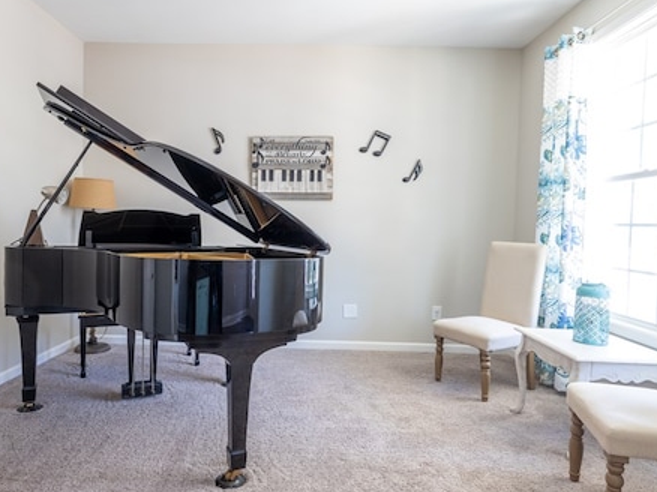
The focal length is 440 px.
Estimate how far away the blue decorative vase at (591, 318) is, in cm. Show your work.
Endpoints: (593, 282), (591, 345)
True size ≈ 31.2 cm
Size in the image = √((593 - 591)² + (345 - 282)²) = 63 px
Depth = focal length × true size / size in the image = 440 × 31.2 / 63 = 217.9 cm
